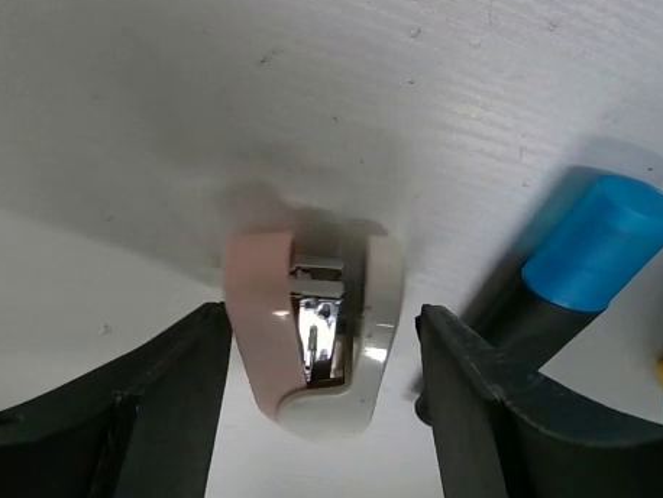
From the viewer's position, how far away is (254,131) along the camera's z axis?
0.407ft

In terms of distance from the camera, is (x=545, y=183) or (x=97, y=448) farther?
(x=545, y=183)

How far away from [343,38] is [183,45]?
0.103 feet

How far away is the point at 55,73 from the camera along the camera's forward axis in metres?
0.114

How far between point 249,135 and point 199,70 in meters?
0.018

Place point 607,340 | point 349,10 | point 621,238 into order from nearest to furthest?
point 349,10 < point 621,238 < point 607,340

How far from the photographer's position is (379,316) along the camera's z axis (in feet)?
0.425

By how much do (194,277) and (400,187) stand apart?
0.061m

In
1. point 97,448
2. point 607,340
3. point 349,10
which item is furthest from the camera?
point 607,340

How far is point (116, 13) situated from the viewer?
0.106m

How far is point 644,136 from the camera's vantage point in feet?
0.416

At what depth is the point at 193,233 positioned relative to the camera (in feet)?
0.473

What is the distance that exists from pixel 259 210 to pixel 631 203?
0.086 metres

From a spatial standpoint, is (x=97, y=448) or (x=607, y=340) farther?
(x=607, y=340)

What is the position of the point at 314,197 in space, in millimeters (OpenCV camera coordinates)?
(-4, -12, 137)

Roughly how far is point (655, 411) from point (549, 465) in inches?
7.50

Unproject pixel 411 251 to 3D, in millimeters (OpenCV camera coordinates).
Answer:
(21, 1, 150)

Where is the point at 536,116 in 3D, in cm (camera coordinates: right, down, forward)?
(4.5, -2.9, 12.3)

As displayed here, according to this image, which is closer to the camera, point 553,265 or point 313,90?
point 313,90

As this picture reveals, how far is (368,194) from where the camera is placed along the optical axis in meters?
0.137

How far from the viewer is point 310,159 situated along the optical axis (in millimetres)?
129

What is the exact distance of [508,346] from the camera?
0.512ft

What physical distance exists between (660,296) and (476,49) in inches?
4.02
